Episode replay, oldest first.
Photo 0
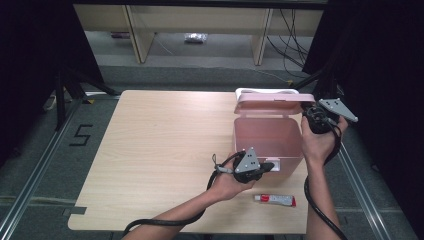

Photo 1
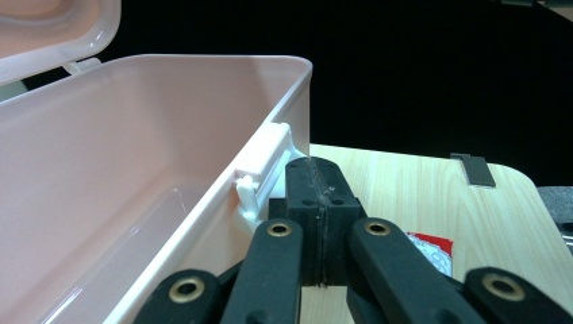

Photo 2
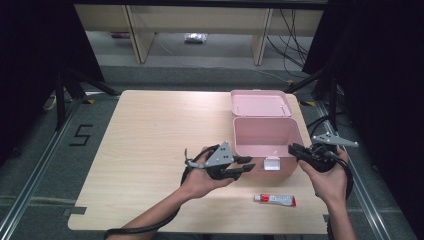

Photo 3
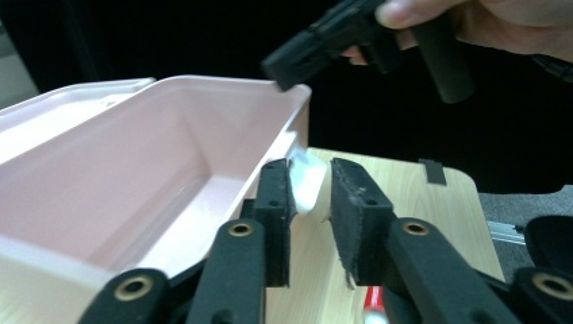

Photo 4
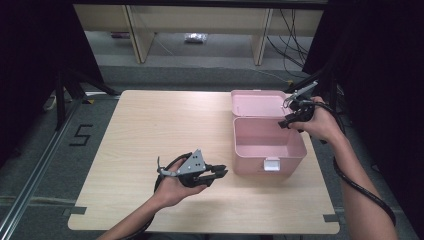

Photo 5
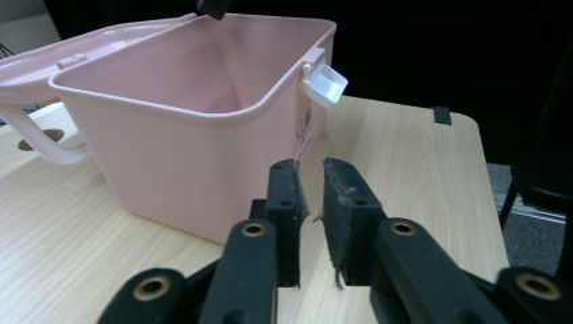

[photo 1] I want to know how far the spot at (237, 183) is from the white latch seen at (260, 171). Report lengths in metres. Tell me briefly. Somewhere around 0.009 m.
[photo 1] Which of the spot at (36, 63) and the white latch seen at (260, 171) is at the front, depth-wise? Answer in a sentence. Pretty sure it's the white latch seen at (260, 171).
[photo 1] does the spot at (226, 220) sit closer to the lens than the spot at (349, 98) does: Yes.
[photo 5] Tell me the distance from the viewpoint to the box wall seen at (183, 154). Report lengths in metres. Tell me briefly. About 0.182 m.
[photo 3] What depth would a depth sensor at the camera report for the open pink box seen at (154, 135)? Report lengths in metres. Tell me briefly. Roughly 0.293 m from the viewpoint.
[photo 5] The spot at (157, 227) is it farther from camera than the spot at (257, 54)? No.
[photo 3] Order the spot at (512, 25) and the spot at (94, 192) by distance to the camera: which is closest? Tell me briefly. The spot at (512, 25), by the look of it.
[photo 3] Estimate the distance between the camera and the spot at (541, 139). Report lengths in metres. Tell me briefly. About 0.776 m from the camera.
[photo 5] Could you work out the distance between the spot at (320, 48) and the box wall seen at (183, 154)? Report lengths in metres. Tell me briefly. About 0.145 m.
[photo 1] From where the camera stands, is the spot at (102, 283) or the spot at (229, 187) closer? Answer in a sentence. The spot at (229, 187) is nearer the lens.
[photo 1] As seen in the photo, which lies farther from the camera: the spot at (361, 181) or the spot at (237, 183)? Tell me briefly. The spot at (361, 181), I'd say.
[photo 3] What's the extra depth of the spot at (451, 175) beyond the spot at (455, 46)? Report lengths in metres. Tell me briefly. 0.166 m more distance.
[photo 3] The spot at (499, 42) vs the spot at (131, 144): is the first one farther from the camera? No.
